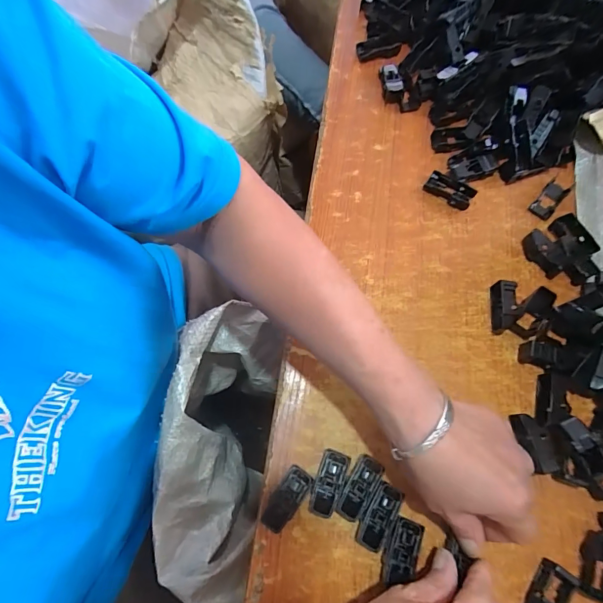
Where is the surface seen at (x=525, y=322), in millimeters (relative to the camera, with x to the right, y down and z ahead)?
(222, 21, 371)

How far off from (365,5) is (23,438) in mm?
633

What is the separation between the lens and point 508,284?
369 mm

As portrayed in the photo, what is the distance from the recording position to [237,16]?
482mm

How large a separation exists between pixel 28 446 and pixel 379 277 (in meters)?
0.32

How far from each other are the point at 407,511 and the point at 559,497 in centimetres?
13.5

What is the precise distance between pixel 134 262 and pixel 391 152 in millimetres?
327

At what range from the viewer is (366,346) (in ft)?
0.86

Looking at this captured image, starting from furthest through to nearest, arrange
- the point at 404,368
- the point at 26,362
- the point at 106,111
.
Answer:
the point at 404,368
the point at 26,362
the point at 106,111

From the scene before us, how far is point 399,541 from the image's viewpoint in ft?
0.97

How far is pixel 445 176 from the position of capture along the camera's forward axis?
427 millimetres

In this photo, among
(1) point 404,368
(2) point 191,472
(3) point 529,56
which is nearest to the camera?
(1) point 404,368

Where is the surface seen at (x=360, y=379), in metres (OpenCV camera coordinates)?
(0.041, 0.054, 0.260)

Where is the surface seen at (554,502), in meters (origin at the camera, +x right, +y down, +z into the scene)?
(0.218, 0.173, 0.322)

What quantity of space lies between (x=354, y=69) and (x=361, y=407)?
41.8 centimetres

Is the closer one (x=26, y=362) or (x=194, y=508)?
(x=26, y=362)

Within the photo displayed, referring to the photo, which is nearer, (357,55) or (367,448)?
(367,448)

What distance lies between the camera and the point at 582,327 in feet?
1.17

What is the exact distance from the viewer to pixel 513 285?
0.37 meters

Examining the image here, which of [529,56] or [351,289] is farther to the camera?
[529,56]

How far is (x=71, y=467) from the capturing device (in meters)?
0.25

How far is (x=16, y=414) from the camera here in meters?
0.22

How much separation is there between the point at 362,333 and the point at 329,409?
11.1 cm
